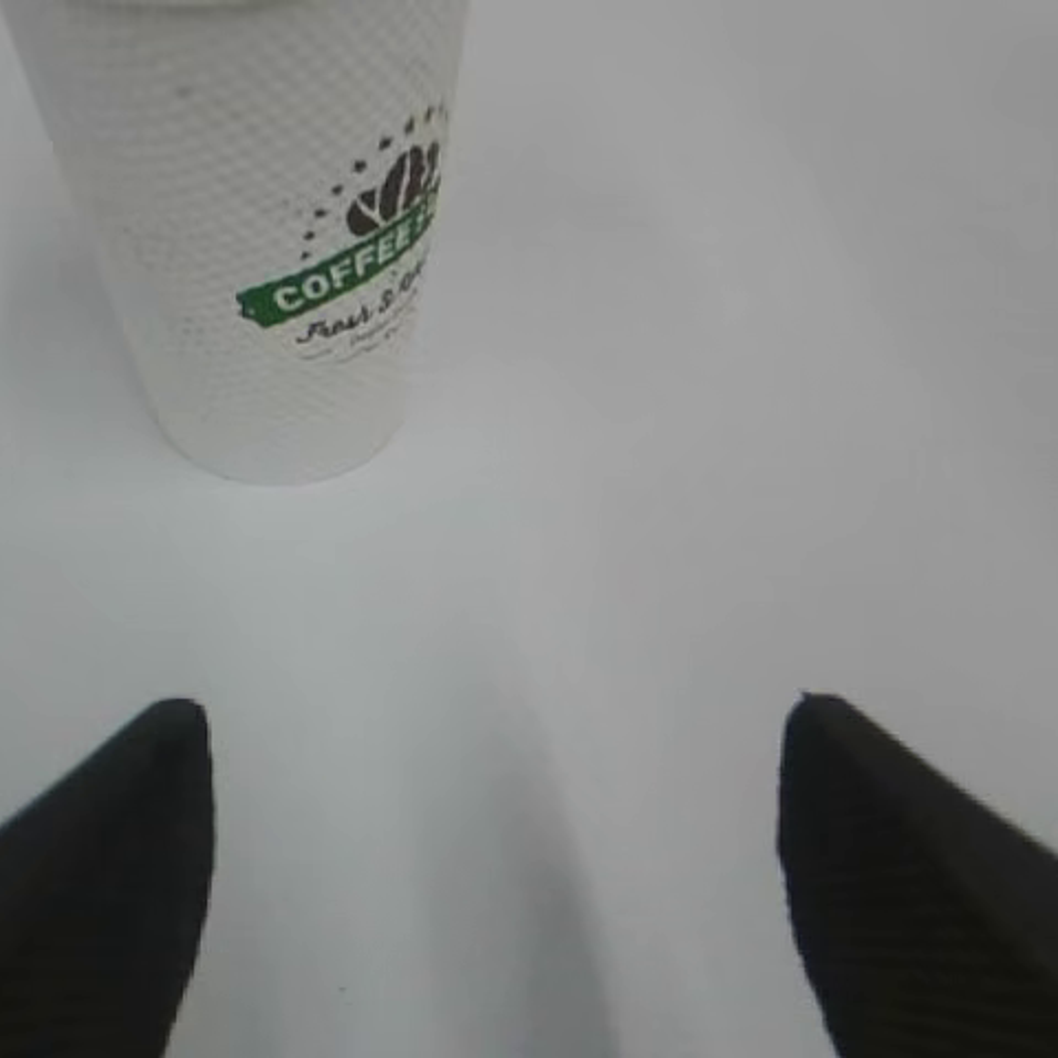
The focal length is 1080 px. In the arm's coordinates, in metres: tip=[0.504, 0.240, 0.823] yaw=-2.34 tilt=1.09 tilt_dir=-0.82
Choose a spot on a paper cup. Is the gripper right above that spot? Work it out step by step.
Paper cup: at (252, 144)
Where the gripper would land: (449, 980)
Gap right in the image ≈ -0.038 m
Gap up in the image ≈ 0.088 m
Image right, in the arm's axes = (cos(yaw), sin(yaw)) = (cos(-2.34), sin(-2.34)) = (-0.696, -0.718)
Image up, in the arm's axes = (-sin(yaw), cos(yaw)) = (0.718, -0.696)
Move = gap right * image right + gap up * image up = -0.038 * (-0.696, -0.718) + 0.088 * (0.718, -0.696) = (0.090, -0.034) m
New position = tip + move = (0.504, 0.240) + (0.090, -0.034) = (0.594, 0.206) m
Distance to move = sqrt(0.090^2 + (-0.034)^2) = 0.096 m
Lined up (within 0.02 m)? 0.096 >= 0.02, so no
